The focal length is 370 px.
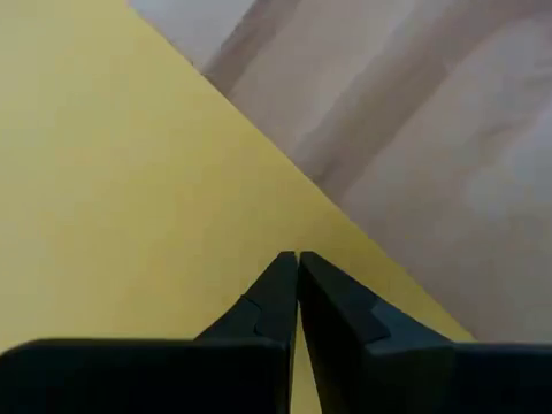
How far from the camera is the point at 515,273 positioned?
93 millimetres

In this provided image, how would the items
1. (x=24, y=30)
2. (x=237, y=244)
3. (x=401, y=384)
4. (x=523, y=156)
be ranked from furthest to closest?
(x=24, y=30), (x=237, y=244), (x=523, y=156), (x=401, y=384)

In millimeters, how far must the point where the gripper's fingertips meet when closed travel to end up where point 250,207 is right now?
25

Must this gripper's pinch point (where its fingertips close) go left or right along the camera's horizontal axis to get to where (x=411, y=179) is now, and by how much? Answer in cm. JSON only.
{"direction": "right", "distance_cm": 3.0}

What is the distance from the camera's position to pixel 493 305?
0.094 metres

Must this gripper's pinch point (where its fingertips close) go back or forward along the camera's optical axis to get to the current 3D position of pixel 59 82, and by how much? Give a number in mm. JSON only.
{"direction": "forward", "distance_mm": 32}

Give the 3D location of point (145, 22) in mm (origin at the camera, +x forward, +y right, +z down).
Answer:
(130, -46, -66)

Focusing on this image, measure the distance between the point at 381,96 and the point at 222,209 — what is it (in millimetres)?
58

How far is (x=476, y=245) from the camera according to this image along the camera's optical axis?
0.096 meters

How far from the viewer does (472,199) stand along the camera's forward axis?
0.097 meters

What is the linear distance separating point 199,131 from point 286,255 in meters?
0.051

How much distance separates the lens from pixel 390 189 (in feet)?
0.336

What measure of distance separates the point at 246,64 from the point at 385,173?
2.15 inches

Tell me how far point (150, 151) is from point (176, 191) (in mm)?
18

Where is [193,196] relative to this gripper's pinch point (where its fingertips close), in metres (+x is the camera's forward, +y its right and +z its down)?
(0.013, -0.033, -0.024)

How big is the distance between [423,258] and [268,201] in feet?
0.152

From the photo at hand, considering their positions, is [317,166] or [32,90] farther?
[32,90]

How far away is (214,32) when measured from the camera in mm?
121

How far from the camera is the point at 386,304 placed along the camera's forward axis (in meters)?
0.075

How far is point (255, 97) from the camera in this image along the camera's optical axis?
0.116m

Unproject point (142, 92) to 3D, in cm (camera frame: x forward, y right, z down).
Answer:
(13.0, -4.8, -4.0)

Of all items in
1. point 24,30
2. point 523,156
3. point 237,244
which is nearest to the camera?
point 523,156

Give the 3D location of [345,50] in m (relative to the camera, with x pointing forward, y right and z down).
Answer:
(0.108, 0.020, -0.045)

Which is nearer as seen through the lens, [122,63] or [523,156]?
[523,156]

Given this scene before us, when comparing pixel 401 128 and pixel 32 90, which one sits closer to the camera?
pixel 401 128

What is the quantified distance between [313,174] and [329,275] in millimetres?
32

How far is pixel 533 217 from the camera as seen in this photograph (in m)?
0.092
